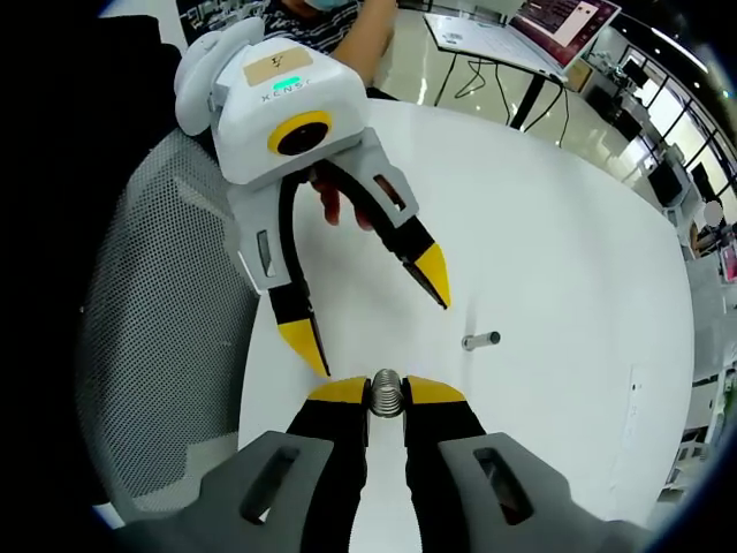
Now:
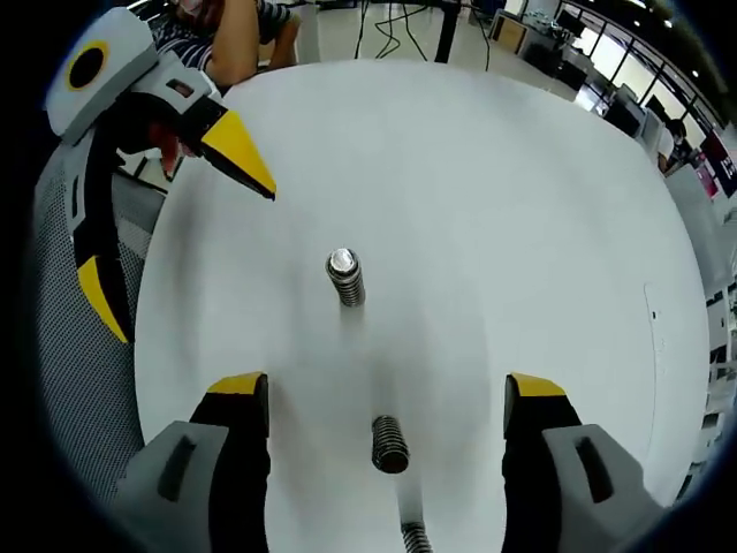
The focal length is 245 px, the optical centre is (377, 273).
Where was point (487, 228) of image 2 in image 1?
[540, 316]
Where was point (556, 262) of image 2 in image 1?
[575, 344]
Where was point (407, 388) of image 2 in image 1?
[475, 409]
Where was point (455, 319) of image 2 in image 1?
[509, 372]
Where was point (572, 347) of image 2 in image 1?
[568, 401]
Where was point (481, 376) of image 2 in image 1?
[515, 407]
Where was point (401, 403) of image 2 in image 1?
hidden
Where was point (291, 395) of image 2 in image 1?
hidden
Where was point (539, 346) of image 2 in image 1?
[549, 396]
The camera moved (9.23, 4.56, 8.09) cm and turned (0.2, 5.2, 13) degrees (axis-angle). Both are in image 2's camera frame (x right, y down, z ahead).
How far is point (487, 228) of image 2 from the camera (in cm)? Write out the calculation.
Same point in image 1: (540, 316)
Lens distortion: too large to triangulate
Depth by eye ~ 18.1 cm
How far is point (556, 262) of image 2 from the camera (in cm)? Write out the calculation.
Same point in image 1: (575, 344)
Lens distortion: too large to triangulate
Depth by eye ~ 17.3 cm
